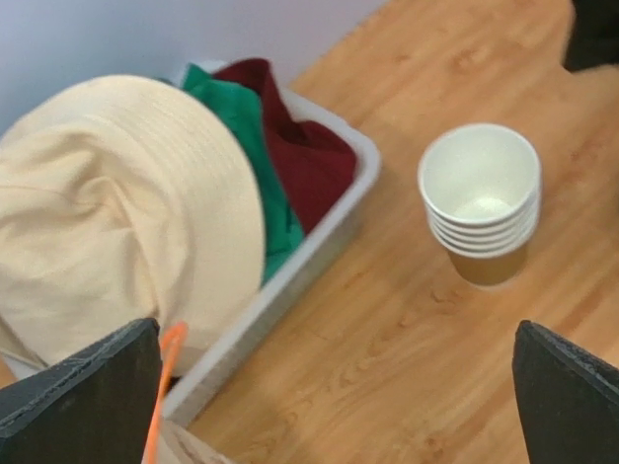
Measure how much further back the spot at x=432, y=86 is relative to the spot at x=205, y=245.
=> approx. 20.5 centimeters
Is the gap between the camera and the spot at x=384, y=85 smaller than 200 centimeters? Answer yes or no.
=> yes
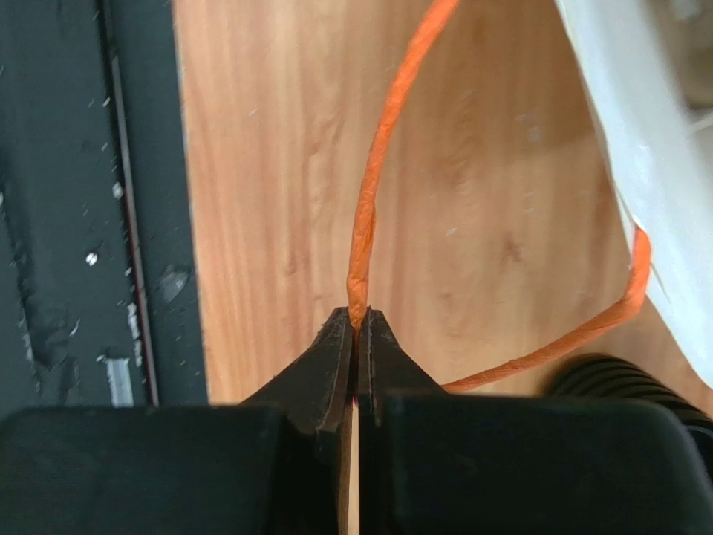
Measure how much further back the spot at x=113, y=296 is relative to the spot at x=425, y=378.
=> approx. 19.7 centimeters
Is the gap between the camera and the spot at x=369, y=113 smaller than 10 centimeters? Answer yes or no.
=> no
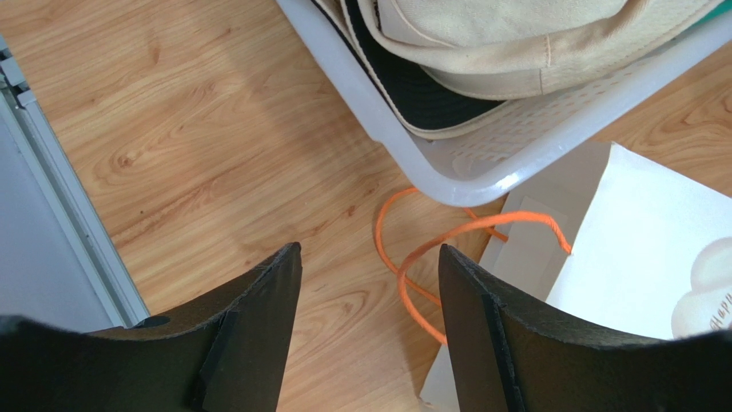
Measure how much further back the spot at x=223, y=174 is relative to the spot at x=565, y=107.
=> approx. 7.5 centimeters
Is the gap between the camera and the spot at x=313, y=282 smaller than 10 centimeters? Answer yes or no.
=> no
